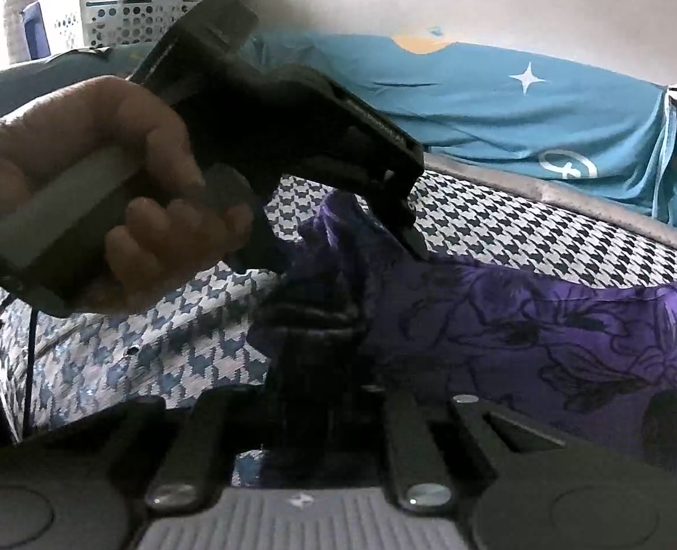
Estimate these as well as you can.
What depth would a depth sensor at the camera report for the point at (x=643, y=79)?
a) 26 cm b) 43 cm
b
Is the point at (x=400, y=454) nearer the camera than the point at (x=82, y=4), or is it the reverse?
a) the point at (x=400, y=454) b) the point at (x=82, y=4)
a
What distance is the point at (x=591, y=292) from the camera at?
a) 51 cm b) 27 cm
b
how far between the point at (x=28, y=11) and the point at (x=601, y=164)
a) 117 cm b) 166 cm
a
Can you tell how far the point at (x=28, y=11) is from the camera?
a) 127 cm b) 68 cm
b
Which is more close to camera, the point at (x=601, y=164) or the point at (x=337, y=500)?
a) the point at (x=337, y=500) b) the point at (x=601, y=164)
a
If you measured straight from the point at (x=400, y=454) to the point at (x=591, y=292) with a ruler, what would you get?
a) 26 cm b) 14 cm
a
